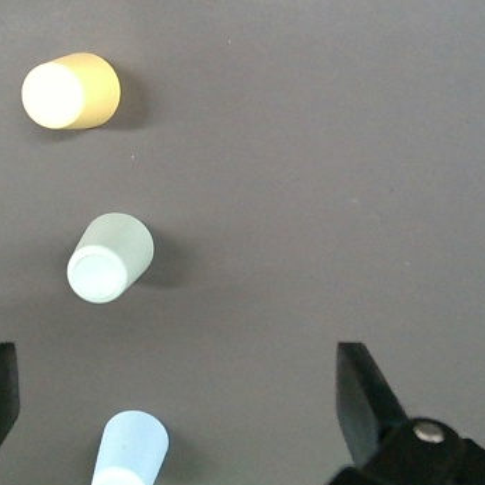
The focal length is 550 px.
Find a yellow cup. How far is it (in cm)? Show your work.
Pixel: (72, 92)
Opposite edges: (65, 56), (75, 128)
Span in the image = sqrt((75 - 65)^2 + (128 - 56)^2) = 73 px
True span: about 6.6 cm
Distance = focal length * true span / span in the image = 550 * 6.6 / 73 = 49.7 cm
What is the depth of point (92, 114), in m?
0.502
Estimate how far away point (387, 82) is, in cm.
52.5
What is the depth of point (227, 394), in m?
0.604
